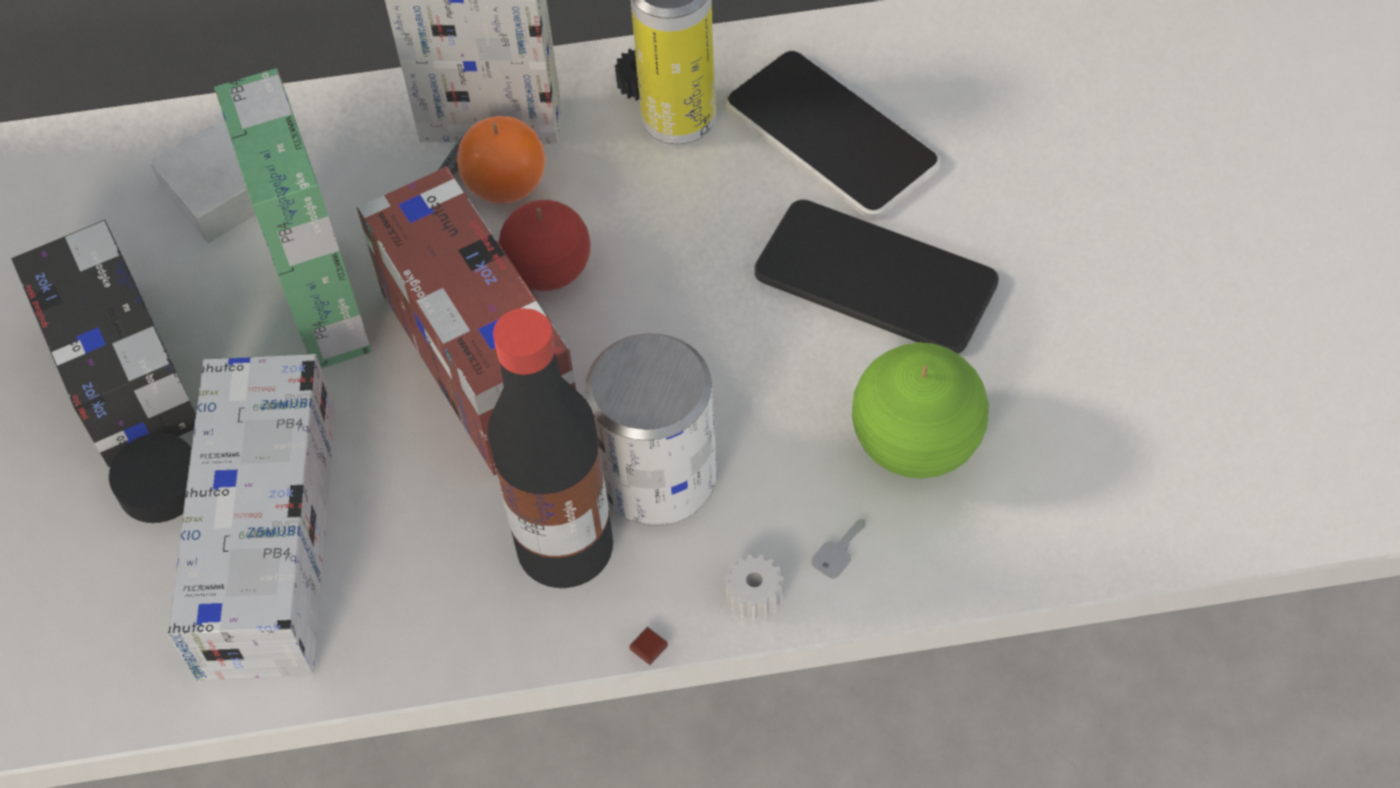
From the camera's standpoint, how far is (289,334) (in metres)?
1.273

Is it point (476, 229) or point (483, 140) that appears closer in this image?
point (476, 229)

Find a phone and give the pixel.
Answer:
(877, 275)

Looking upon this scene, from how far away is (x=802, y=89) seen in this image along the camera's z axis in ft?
4.471

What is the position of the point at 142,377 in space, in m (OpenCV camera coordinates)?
(-0.341, -0.010, 1.171)

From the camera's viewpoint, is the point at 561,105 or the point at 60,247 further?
the point at 561,105

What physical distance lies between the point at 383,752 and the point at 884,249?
0.835m

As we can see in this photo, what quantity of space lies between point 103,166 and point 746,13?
619mm

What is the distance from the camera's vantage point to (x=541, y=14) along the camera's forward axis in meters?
1.261

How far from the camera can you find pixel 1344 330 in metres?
1.245

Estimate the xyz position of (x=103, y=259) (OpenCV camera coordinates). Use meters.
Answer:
(-0.381, -0.086, 1.221)

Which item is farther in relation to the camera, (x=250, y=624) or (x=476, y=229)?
(x=476, y=229)

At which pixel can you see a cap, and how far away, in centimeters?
(151,477), 119.4 centimeters

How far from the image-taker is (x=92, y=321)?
1195mm

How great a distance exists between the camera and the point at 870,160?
1325mm

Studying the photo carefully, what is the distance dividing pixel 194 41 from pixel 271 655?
0.729 meters

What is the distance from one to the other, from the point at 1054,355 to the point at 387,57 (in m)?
0.737

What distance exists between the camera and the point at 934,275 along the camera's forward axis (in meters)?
1.270

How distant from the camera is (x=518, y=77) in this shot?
51.07 inches
